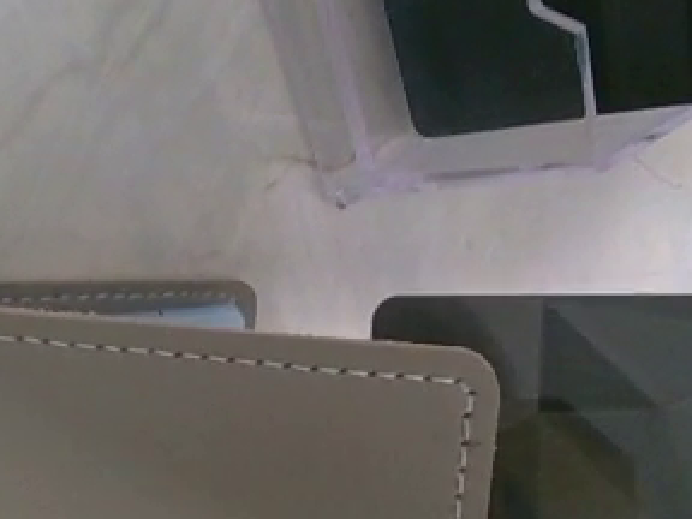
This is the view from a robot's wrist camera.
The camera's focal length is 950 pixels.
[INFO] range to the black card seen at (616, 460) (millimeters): 106
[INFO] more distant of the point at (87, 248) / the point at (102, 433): point at (87, 248)
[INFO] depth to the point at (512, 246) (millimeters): 220
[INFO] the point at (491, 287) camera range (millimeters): 218
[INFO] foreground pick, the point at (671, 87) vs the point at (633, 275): point at (671, 87)
